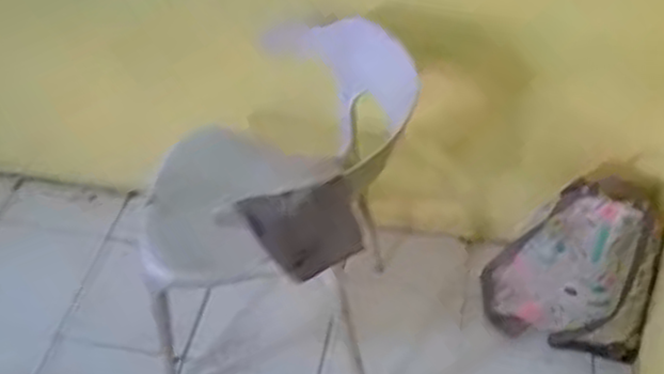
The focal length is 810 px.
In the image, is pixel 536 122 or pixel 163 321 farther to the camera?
pixel 536 122

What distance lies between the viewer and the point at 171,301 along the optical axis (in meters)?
1.50

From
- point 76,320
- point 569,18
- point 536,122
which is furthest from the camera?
point 536,122

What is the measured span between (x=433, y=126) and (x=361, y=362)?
596 millimetres

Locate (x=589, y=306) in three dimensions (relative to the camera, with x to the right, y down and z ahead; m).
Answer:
(0.541, 0.250, 1.692)

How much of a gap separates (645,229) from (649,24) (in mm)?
439

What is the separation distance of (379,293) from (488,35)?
64.1 centimetres

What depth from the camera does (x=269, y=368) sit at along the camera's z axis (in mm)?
1687

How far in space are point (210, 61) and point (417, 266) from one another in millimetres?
727

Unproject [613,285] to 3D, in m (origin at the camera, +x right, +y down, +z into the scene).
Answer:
(0.576, 0.202, 1.651)

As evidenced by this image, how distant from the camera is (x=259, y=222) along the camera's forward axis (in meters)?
1.19

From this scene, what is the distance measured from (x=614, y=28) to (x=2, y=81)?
1.25 metres

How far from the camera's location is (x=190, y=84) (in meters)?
1.71

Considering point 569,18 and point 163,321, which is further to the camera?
point 569,18

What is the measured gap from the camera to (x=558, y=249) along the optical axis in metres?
1.66

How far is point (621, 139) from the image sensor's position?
74.27 inches

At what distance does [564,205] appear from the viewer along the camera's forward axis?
5.404 feet

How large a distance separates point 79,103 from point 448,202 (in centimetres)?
92.3

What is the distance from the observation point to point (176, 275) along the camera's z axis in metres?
1.45

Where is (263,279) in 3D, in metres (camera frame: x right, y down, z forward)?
(-0.124, 0.167, 1.475)

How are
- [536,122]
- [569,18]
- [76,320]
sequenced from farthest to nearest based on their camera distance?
[536,122] > [569,18] > [76,320]

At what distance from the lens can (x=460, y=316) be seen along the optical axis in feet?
6.21

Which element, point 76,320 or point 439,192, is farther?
point 439,192
